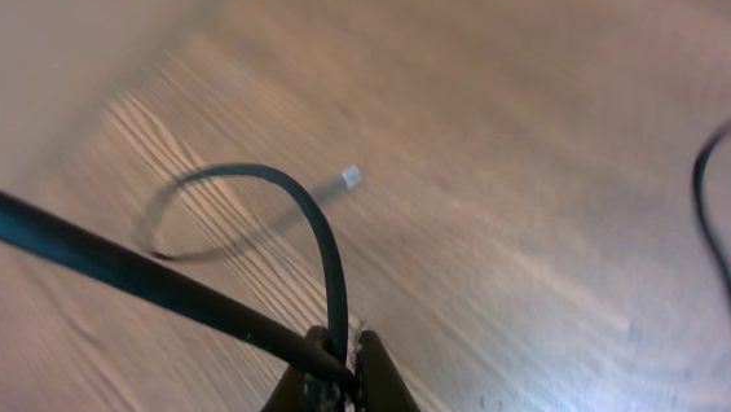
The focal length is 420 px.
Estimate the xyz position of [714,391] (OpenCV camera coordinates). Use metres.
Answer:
(0.210, 0.112, 0.261)

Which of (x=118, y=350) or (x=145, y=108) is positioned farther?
(x=145, y=108)

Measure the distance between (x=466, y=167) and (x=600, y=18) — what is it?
0.179 m

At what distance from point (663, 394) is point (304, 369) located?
0.288m

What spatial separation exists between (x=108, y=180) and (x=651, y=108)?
0.473 metres

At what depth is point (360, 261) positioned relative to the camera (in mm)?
324

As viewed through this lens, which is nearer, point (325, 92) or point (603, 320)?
point (603, 320)

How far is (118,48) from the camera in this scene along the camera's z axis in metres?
0.417

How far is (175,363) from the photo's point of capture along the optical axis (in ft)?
1.053

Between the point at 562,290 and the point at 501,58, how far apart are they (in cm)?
19.8

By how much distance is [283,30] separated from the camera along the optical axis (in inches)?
16.37

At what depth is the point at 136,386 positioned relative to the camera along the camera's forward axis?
320 mm

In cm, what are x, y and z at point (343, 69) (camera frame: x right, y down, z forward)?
(-2.1, -12.6, 38.7)

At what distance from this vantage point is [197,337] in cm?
32.5

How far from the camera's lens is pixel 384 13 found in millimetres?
401

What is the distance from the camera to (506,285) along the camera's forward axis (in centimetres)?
30.1

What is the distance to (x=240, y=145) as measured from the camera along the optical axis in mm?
378

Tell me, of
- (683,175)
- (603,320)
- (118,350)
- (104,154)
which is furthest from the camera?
(104,154)

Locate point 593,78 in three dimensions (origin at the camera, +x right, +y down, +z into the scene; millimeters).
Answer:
(184, -103, 343)

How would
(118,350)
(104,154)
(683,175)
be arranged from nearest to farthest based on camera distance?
1. (683,175)
2. (118,350)
3. (104,154)

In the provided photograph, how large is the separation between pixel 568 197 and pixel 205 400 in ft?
1.012

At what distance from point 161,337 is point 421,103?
288 millimetres

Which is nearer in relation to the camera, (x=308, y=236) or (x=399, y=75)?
(x=308, y=236)
